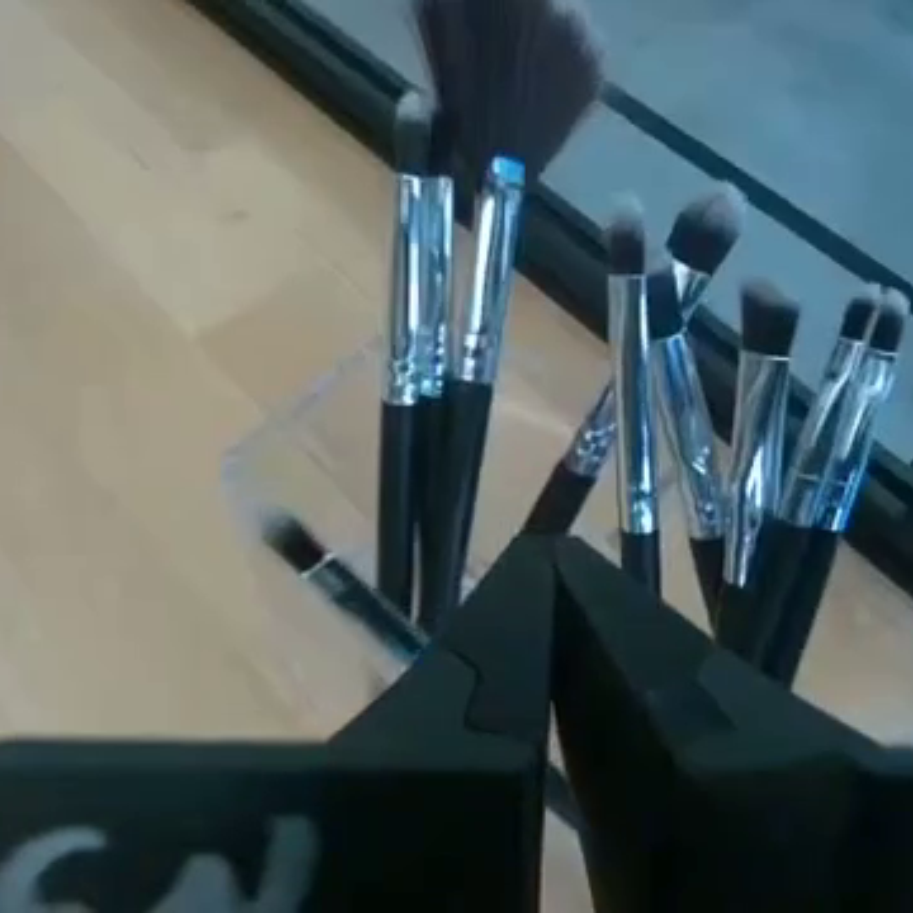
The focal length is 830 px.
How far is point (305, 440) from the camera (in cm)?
23.0
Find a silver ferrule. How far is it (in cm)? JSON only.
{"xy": [478, 330], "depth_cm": 14.8}
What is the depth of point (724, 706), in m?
0.06
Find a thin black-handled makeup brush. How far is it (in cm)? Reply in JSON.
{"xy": [635, 394], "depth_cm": 13.1}
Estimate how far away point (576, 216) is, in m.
0.27
